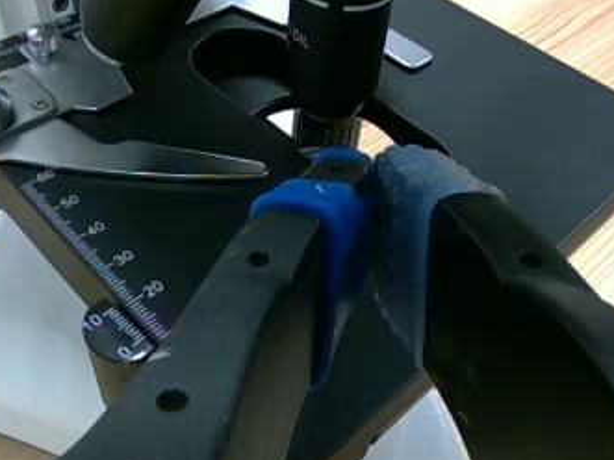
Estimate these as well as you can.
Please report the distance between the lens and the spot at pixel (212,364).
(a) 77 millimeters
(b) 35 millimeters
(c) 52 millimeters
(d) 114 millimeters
(a)
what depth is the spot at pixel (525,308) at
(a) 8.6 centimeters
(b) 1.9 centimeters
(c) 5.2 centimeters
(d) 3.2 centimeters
(a)
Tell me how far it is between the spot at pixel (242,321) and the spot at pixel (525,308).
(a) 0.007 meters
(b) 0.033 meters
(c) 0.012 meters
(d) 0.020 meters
(b)
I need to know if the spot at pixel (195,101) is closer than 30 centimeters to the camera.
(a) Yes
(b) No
(a)
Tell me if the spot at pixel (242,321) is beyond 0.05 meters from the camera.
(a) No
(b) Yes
(b)
